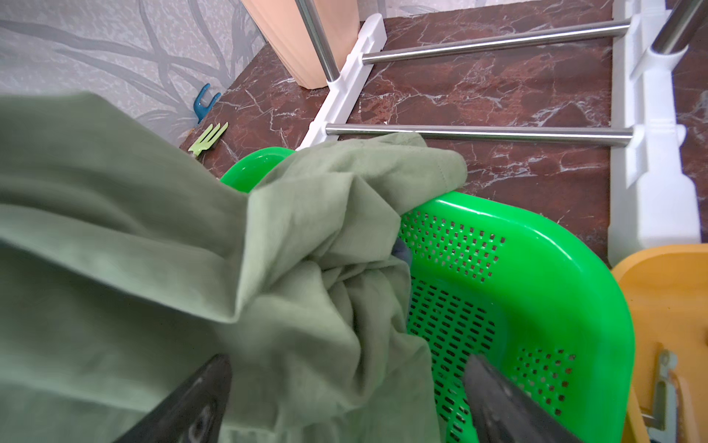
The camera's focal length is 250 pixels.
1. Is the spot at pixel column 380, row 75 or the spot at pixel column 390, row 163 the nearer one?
spot at pixel column 390, row 163
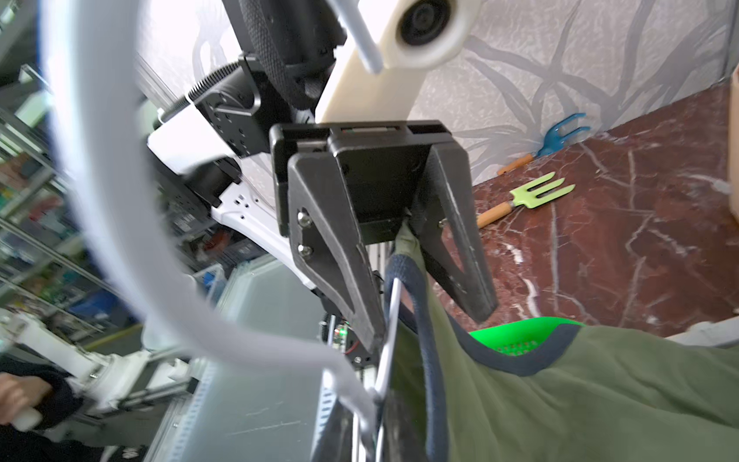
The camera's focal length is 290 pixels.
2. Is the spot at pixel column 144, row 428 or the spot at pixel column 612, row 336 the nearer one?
spot at pixel column 612, row 336
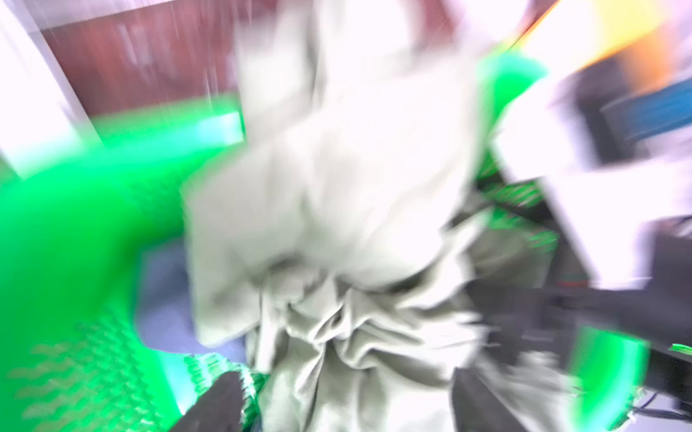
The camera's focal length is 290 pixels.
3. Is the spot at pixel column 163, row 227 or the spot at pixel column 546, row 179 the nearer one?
spot at pixel column 546, row 179
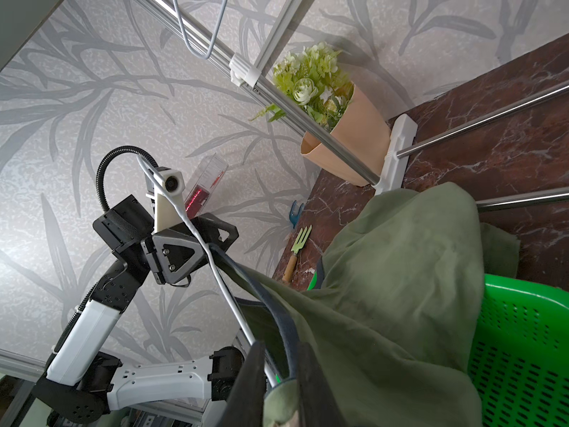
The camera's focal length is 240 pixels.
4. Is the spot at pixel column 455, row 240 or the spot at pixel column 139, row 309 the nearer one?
spot at pixel column 455, row 240
